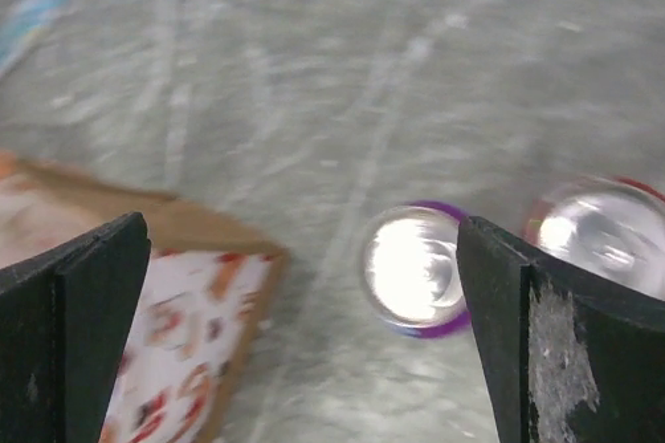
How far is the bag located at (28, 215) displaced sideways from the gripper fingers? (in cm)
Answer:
left: 19.9
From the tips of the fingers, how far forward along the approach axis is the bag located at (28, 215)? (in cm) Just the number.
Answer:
11.3
